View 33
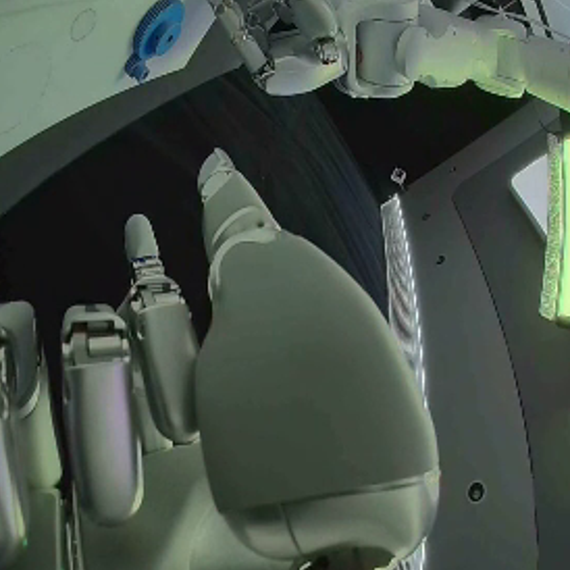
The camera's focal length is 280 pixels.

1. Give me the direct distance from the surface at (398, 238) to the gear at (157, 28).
2741 millimeters
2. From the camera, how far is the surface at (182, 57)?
326 millimeters
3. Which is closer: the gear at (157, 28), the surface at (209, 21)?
the gear at (157, 28)
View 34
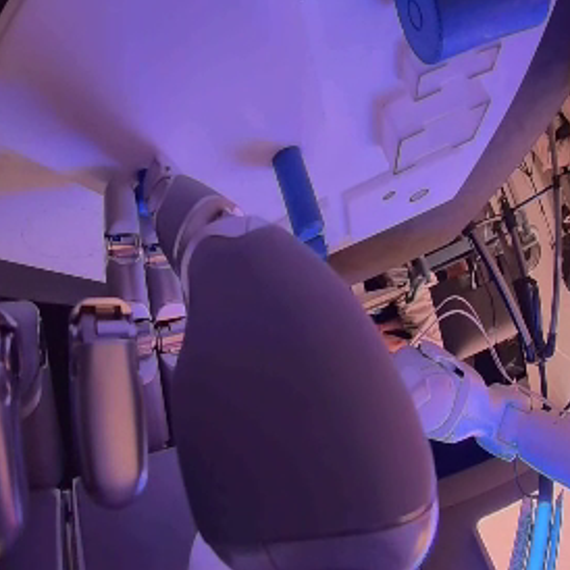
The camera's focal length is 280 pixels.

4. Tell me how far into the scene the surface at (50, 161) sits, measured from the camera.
92 millimeters
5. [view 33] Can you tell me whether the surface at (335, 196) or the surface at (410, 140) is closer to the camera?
the surface at (335, 196)
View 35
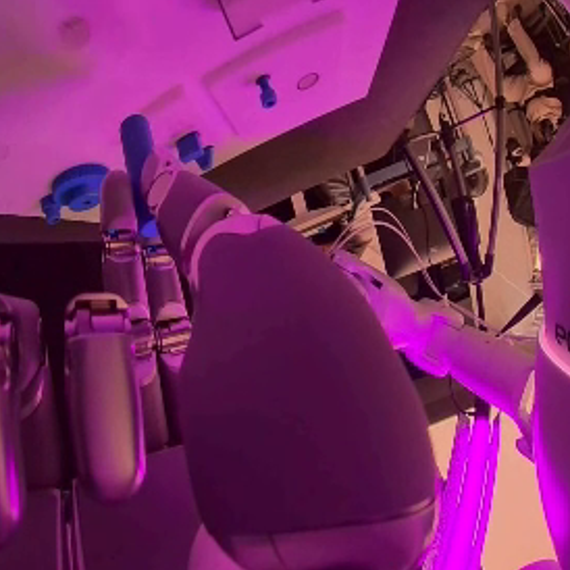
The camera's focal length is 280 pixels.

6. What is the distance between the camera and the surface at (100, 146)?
188 millimeters
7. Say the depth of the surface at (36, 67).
92 millimeters
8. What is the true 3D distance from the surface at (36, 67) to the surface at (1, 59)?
21 millimeters
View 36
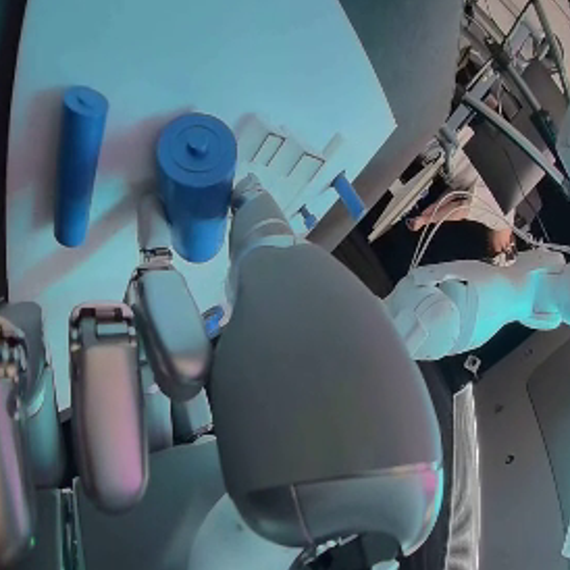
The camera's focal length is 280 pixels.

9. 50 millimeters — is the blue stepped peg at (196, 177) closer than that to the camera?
no
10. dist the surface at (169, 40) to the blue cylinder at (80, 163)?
46 millimeters
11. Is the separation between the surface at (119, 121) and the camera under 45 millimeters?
no
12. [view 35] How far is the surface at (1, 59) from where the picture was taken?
72 millimeters
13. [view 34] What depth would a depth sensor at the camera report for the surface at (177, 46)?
80 millimeters
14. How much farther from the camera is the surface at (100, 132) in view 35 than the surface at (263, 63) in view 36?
56 millimeters
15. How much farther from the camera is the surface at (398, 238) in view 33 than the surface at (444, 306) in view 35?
2154 millimeters
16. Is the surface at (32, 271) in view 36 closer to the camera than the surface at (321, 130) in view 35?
yes
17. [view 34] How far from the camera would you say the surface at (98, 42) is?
64 millimeters
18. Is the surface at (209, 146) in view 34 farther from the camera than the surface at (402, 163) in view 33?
no
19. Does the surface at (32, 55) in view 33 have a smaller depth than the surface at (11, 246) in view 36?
no
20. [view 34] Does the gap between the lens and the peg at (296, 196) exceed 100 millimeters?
yes
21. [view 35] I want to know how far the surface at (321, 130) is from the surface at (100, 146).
293 millimeters
